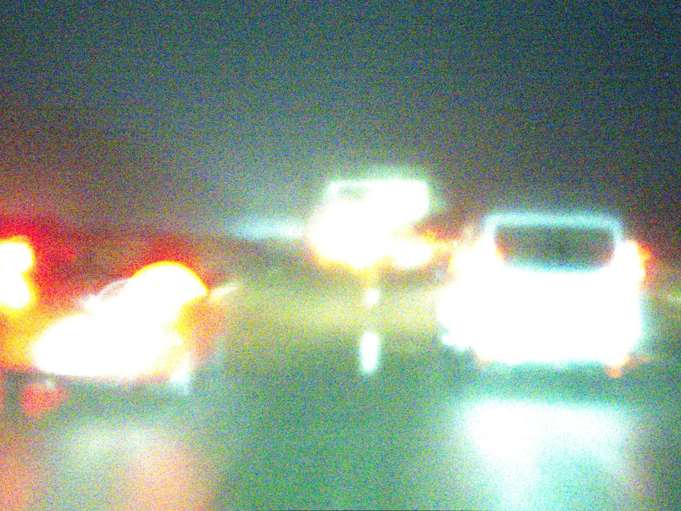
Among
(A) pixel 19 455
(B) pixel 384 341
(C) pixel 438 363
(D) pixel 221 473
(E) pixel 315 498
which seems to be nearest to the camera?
(E) pixel 315 498

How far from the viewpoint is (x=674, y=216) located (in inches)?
518

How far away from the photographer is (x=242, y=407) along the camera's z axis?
13005mm

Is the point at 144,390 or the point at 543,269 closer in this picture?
the point at 144,390

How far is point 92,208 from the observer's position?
1069 centimetres

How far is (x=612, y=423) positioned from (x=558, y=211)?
197cm

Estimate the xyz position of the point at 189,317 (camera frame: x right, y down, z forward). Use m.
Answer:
(-1.24, 0.51, 11.95)

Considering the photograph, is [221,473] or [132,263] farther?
[132,263]

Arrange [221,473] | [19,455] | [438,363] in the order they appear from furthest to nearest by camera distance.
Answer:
1. [438,363]
2. [19,455]
3. [221,473]

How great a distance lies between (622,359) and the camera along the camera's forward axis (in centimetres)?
1314

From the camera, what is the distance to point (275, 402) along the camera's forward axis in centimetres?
1331

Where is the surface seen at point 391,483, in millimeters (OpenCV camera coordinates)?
(320, 1416, 9120)

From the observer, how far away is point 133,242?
441 inches

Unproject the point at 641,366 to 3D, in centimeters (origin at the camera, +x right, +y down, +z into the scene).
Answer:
(272, 99, 1316)

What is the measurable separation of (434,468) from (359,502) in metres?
1.33

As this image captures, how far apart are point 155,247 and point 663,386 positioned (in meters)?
4.97

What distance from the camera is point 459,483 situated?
904cm

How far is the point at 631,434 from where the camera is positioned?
43.2ft

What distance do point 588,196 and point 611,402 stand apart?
187 centimetres

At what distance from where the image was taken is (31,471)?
34.1 feet

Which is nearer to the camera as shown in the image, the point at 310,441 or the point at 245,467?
the point at 245,467

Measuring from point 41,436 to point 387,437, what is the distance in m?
2.65

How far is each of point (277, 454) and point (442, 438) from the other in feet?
5.65
